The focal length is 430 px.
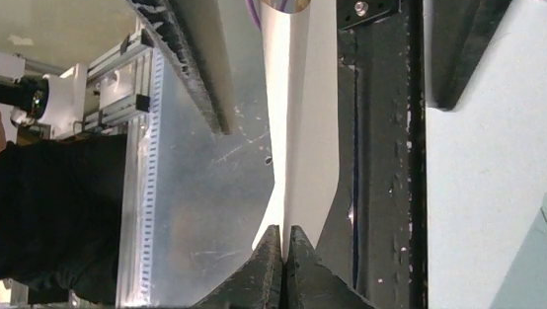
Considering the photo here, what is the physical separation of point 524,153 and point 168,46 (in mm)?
313

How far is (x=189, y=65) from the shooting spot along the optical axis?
0.096 m

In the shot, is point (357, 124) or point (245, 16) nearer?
point (357, 124)

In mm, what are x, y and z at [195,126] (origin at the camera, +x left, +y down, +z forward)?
(120, -41, 663)

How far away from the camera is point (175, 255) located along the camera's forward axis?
2.132ft

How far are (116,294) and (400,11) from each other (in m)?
0.679

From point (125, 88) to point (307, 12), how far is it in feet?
2.594

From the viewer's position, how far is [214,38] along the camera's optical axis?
0.111 m

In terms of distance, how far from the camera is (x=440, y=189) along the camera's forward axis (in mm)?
362

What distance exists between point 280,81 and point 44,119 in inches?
35.33

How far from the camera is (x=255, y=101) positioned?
0.559 meters

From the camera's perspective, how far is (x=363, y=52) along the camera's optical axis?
443 millimetres

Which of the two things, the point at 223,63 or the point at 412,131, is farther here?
the point at 412,131

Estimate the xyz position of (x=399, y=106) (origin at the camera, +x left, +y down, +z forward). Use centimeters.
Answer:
(-12.0, -4.5, 40.4)

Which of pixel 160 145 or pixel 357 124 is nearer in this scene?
pixel 357 124

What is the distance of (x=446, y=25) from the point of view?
0.291 ft

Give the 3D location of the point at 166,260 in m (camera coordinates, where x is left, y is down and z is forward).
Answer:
(0.169, 0.168, 0.667)

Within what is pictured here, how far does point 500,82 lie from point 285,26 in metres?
0.271

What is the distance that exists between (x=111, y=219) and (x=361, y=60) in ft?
1.962

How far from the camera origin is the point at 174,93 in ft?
2.388

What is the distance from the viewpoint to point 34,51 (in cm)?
182.0

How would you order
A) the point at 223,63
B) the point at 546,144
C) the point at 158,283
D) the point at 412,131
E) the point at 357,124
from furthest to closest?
1. the point at 158,283
2. the point at 357,124
3. the point at 412,131
4. the point at 546,144
5. the point at 223,63

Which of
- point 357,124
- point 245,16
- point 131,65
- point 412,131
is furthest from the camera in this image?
point 131,65
